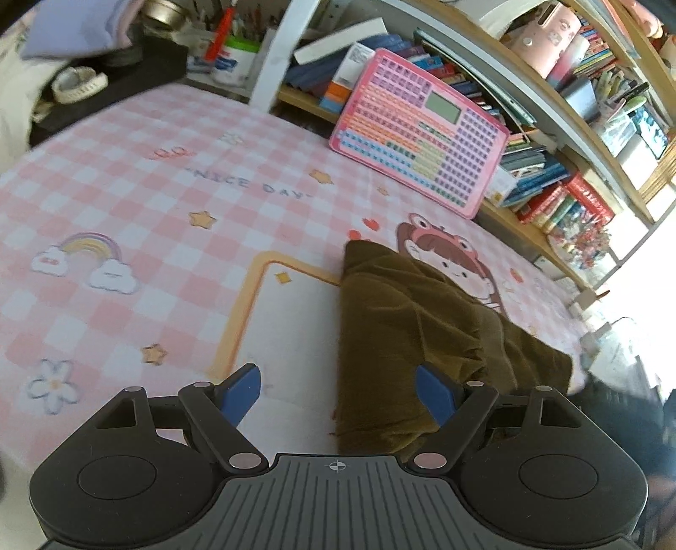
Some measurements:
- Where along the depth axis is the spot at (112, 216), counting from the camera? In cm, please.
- 22.5 cm.
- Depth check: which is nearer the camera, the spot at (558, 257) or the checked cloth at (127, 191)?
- The checked cloth at (127, 191).
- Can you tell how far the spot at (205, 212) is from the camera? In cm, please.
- 28.1 cm.
